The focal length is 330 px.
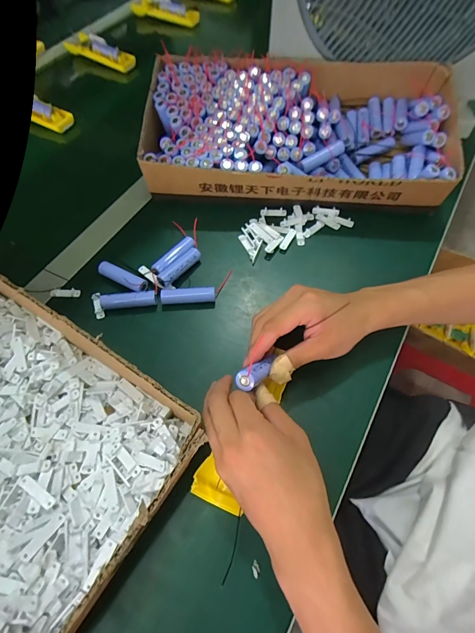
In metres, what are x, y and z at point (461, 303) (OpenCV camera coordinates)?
(0.240, -0.014, 0.355)

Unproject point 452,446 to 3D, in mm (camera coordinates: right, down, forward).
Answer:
(241, 145, 369)

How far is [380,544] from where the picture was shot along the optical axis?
36.2cm

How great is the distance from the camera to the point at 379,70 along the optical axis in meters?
0.484

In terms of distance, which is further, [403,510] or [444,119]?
[444,119]

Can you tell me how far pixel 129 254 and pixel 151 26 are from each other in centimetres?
70.8

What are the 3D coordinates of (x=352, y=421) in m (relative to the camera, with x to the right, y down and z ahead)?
(0.118, 0.107, 0.339)

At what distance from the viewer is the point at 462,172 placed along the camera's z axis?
41.2cm

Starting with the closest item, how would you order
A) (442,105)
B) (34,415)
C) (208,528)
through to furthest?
1. (208,528)
2. (34,415)
3. (442,105)

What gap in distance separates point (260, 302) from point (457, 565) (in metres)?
0.319

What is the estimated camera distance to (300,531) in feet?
0.774

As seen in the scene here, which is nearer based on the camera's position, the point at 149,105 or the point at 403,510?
the point at 403,510

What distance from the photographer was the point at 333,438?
13.10 inches

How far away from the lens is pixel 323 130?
489mm

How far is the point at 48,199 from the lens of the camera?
639 mm

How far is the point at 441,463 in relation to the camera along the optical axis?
1.197ft

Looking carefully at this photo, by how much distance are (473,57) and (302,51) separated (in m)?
0.270

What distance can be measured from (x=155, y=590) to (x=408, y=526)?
26.2 centimetres

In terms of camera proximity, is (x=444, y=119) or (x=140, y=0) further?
(x=140, y=0)

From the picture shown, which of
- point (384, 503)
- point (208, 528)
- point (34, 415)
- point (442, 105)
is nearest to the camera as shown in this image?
point (208, 528)

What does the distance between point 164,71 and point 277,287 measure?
14.10 inches

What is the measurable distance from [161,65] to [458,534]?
2.214ft

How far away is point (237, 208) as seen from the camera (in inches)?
18.79
